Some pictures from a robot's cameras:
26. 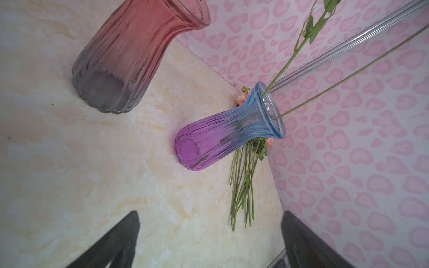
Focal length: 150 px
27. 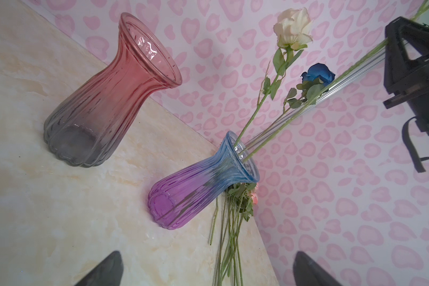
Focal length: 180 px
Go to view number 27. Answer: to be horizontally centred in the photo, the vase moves right.
